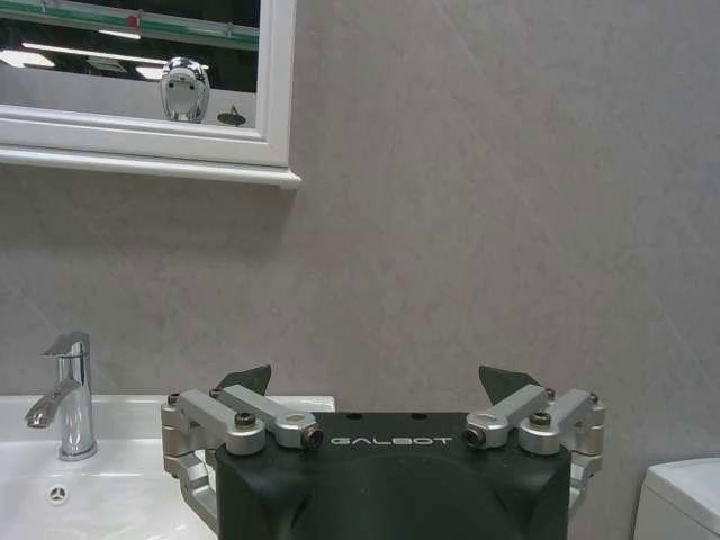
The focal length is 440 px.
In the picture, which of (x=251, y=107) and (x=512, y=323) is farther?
(x=512, y=323)

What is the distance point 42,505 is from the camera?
0.596 meters

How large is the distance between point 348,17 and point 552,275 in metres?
0.559

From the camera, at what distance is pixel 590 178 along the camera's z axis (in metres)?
0.776

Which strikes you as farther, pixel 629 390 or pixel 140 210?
pixel 629 390

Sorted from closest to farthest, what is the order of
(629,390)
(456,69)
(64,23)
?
(64,23)
(456,69)
(629,390)

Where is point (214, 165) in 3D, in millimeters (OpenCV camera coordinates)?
(-188, -143, 591)

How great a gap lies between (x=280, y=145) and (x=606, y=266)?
62.4 cm

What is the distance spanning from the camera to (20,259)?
0.672 metres

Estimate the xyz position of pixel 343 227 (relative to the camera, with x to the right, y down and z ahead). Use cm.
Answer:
(-1.7, -7.3, 73.1)

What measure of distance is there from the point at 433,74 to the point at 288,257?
0.381 metres

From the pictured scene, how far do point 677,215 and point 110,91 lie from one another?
0.974 m

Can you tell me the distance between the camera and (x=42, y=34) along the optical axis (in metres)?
0.589

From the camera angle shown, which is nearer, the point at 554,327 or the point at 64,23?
the point at 64,23

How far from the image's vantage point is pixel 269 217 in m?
0.712

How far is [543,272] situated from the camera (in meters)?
0.791

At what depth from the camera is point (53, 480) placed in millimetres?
612

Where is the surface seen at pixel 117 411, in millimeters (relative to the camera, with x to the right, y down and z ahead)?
(-382, 225, 705)

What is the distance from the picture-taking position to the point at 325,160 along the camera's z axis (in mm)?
711

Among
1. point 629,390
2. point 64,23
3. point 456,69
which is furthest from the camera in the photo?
point 629,390

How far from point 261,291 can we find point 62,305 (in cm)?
31.0

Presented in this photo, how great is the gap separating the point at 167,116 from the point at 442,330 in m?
0.556

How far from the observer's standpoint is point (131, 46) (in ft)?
1.986
